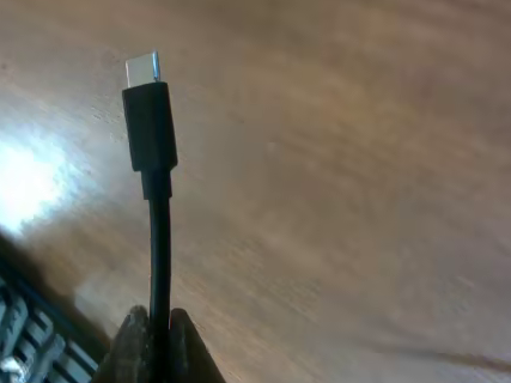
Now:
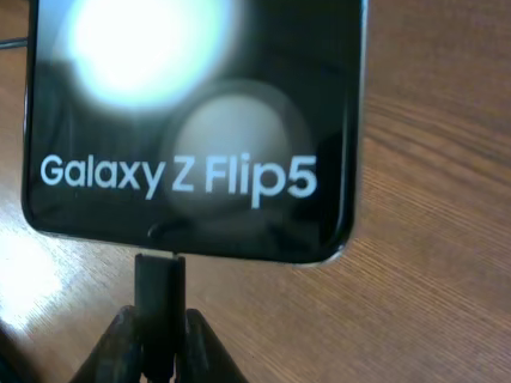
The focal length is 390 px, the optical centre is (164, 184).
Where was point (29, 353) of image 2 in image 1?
[25, 250]
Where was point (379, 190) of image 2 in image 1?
[379, 34]
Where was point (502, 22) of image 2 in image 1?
out of view
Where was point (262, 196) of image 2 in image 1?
moved
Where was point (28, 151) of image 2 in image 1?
moved
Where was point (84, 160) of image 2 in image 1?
moved
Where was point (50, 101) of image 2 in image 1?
moved
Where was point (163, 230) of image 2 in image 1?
moved
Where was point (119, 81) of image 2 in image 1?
out of view
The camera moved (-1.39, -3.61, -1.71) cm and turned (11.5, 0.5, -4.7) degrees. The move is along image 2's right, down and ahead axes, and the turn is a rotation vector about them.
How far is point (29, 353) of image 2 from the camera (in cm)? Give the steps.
Match in image 1: (25, 250)
Lens distortion: small
With the camera's turn undone = (25, 250) rotated by (-11.5, -0.5, 4.7) degrees = (5, 322)
Shift in y = 322 - 353 = -31 px
Pixels from centre = 322 - 184 = 138 px
Depth = (focal length · move down - pixels from centre · move ahead) / shift = (390 · (-3.61) - 138 · (-1.71)) / (-31) = (-1407.9 - (-235.98)) / (-31) = -1171.92 / (-31) = 37.8 cm
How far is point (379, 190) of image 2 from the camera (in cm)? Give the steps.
Match in image 1: (379, 34)
Lens distortion: small
With the camera's turn undone = (379, 34) rotated by (-11.5, -0.5, 4.7) degrees = (372, 135)
Shift in y = 135 - 190 = -55 px
Pixels from centre = 135 - 184 = -49 px
Depth = (focal length · move down - pixels from centre · move ahead) / shift = (390 · (-3.61) - (-49) · (-1.71)) / (-55) = (-1407.9 - 83.79) / (-55) = -1491.69 / (-55) = 27.1 cm
